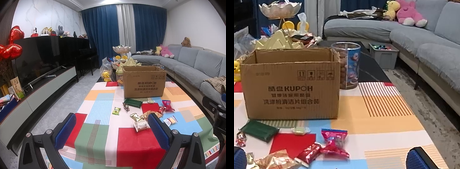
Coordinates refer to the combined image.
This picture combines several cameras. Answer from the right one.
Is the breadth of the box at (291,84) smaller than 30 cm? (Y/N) Y.
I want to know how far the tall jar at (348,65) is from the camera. About 61.8 cm.
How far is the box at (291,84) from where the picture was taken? About 43.6 cm.
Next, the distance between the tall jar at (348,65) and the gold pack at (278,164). About 40.0 cm.
